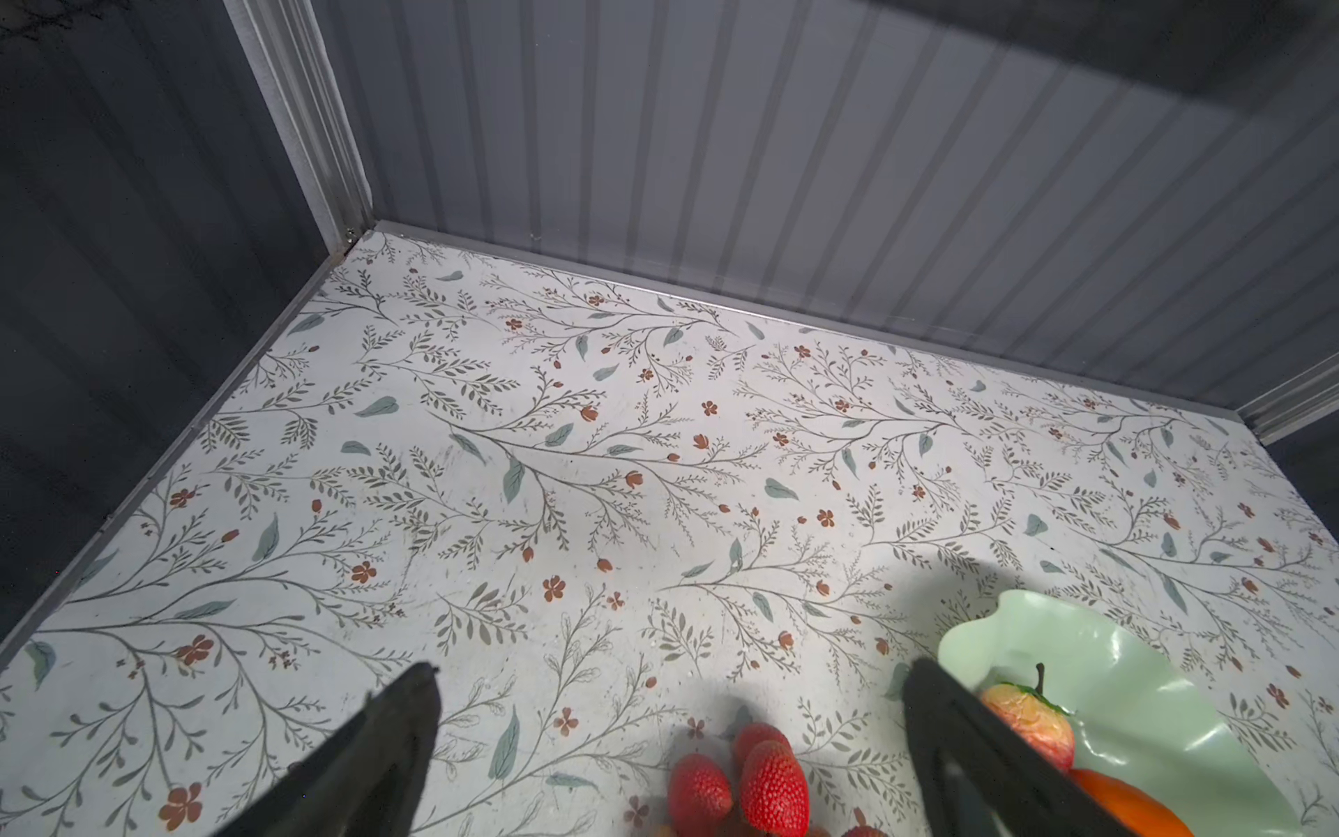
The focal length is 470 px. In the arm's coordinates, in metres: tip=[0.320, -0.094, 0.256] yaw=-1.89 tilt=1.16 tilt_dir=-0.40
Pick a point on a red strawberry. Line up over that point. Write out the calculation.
Red strawberry: pixel (774, 789)
Where the gripper would land: (594, 783)
Offset right in the image ≈ 0.088 m
Offset up in the image ≈ -0.006 m
Image right, in the arm's axes = (cos(yaw), sin(yaw)) = (cos(-1.89), sin(-1.89)) = (-0.314, -0.949)
Image up, in the arm's axes = (-sin(yaw), cos(yaw)) = (0.949, -0.314)
Move = offset right * image right + offset up * image up = 0.088 * (-0.314, -0.949) + (-0.006) * (0.949, -0.314) = (-0.033, -0.082) m
New position = tip + move = (0.320, -0.094) + (-0.033, -0.082) = (0.287, -0.176) m
Distance to move = sqrt((-0.033)^2 + (-0.082)^2) = 0.088 m
Already lined up (within 0.02 m)? 0.088 >= 0.02, so no
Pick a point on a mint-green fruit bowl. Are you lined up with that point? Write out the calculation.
Mint-green fruit bowl: pixel (1151, 734)
Where the gripper would land: (594, 783)
Offset right in the image ≈ 0.372 m
Offset up in the image ≈ 0.022 m
Image right, in the arm's axes = (cos(yaw), sin(yaw)) = (cos(-1.89), sin(-1.89)) = (-0.314, -0.949)
Image up, in the arm's axes = (-sin(yaw), cos(yaw)) = (0.949, -0.314)
Move = offset right * image right + offset up * image up = 0.372 * (-0.314, -0.949) + 0.022 * (0.949, -0.314) = (-0.096, -0.360) m
New position = tip + move = (0.320, -0.094) + (-0.096, -0.360) = (0.224, -0.454) m
Distance to move = sqrt((-0.096)^2 + (-0.360)^2) = 0.373 m
Lined up (within 0.02 m)? 0.373 >= 0.02, so no
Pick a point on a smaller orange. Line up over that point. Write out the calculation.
Smaller orange: pixel (1127, 803)
Where the gripper would land: (594, 783)
Offset right in the image ≈ 0.293 m
Offset up in the image ≈ -0.014 m
Image right, in the arm's axes = (cos(yaw), sin(yaw)) = (cos(-1.89), sin(-1.89)) = (-0.314, -0.949)
Image up, in the arm's axes = (-sin(yaw), cos(yaw)) = (0.949, -0.314)
Move = offset right * image right + offset up * image up = 0.293 * (-0.314, -0.949) + (-0.014) * (0.949, -0.314) = (-0.105, -0.274) m
New position = tip + move = (0.320, -0.094) + (-0.105, -0.274) = (0.215, -0.368) m
Distance to move = sqrt((-0.105)^2 + (-0.274)^2) = 0.293 m
Already lined up (within 0.02 m)? 0.293 >= 0.02, so no
